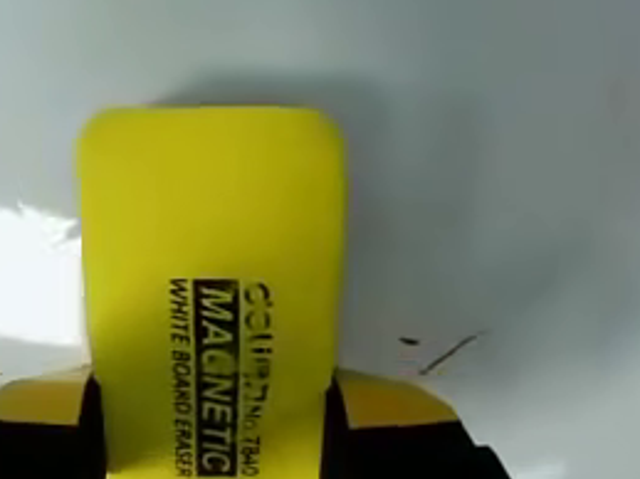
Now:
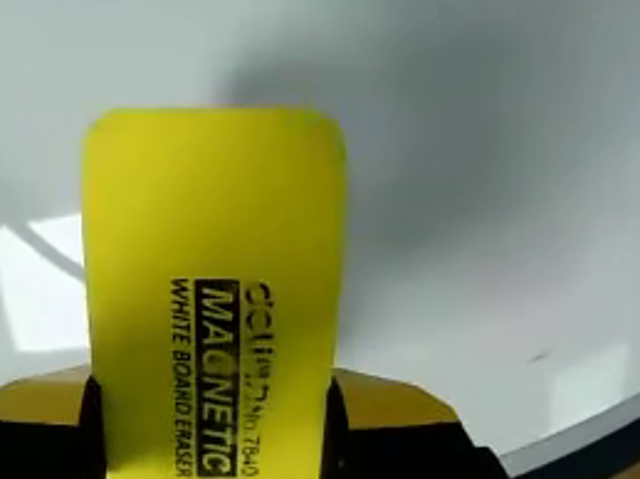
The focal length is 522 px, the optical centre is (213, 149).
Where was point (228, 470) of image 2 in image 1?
moved
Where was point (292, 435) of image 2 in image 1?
moved
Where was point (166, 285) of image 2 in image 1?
moved
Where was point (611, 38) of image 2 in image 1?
out of view
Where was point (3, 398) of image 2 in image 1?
on the gripper
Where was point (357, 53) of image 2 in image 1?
out of view
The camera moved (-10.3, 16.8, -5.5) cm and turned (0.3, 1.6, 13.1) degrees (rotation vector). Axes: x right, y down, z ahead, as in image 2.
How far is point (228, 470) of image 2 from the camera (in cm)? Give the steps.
Same point in image 1: it moved, so can't triangulate
Depth by eye ~ 8.8 cm
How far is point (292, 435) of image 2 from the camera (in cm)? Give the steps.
Same point in image 1: it moved, so can't triangulate
Depth by eye ~ 8.8 cm
